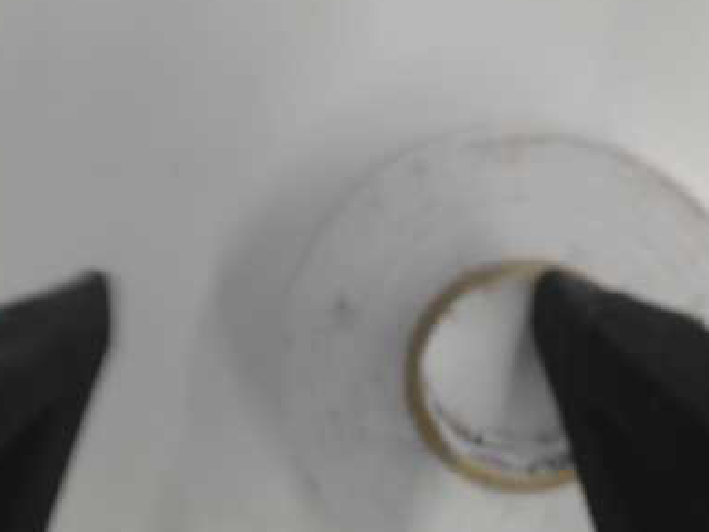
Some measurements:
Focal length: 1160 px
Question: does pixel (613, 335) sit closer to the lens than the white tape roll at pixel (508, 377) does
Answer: Yep.

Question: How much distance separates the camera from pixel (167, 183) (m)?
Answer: 0.203 m.

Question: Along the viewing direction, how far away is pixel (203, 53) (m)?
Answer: 0.200 m.

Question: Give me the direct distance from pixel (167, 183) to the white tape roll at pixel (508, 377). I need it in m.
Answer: 0.068 m.

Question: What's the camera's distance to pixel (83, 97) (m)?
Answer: 0.202 m.

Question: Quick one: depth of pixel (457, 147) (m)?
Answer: 0.178 m.

